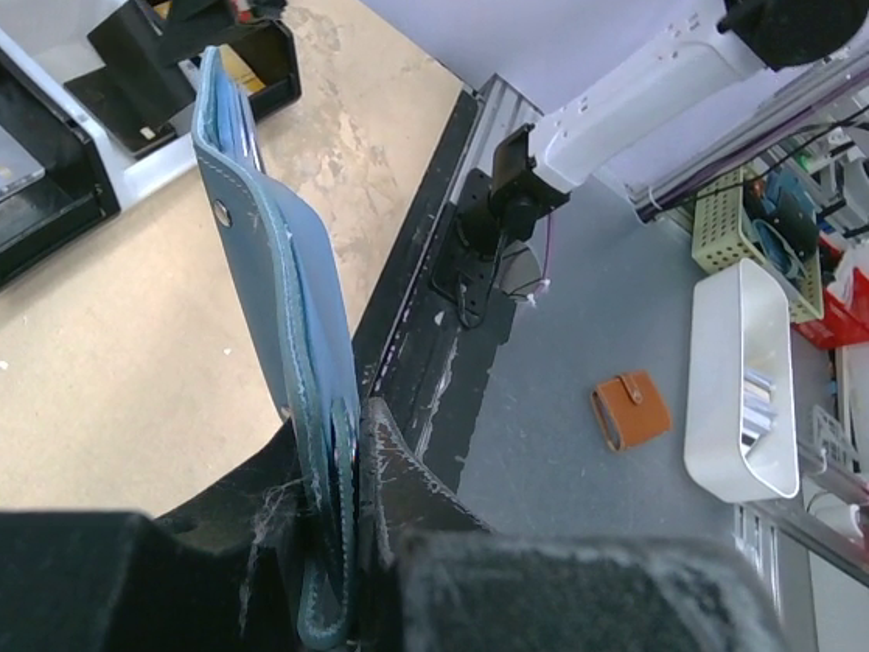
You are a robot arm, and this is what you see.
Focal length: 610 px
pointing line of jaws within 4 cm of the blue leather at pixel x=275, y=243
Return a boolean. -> False
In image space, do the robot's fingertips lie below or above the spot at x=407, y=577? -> Above
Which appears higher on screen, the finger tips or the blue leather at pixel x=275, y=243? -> The blue leather at pixel x=275, y=243
